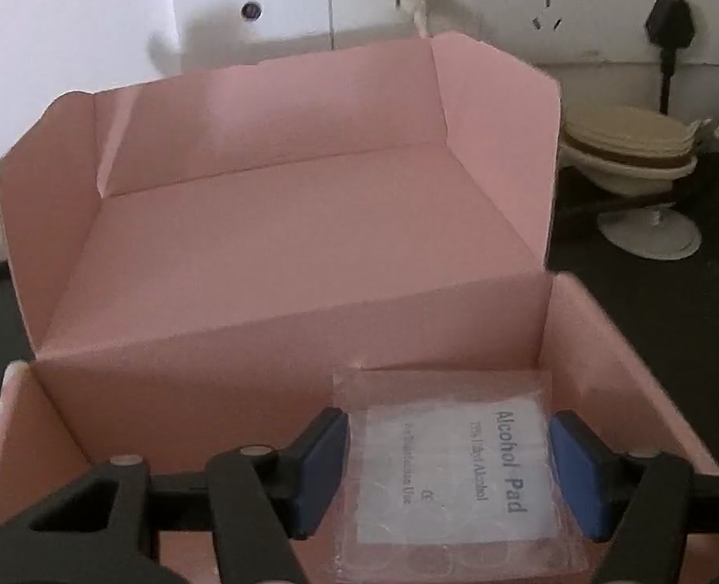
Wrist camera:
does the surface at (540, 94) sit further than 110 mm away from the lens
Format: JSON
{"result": true}
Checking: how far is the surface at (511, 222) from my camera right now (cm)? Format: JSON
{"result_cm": 19.7}
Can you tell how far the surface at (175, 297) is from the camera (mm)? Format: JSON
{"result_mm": 181}
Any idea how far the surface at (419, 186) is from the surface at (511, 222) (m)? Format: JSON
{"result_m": 0.040}
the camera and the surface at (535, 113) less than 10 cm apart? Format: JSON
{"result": false}
